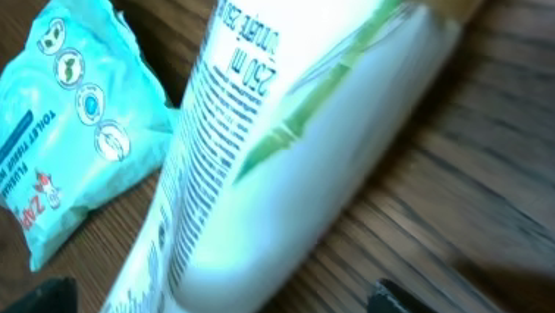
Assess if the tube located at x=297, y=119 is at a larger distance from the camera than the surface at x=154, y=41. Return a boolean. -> false
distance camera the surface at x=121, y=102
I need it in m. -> 0.151 m
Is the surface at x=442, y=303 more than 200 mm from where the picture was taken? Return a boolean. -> false
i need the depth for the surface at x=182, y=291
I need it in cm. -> 11.1 cm
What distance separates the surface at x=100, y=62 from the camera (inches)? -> 6.0 in
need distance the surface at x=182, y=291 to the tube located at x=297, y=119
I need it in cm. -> 5.0 cm
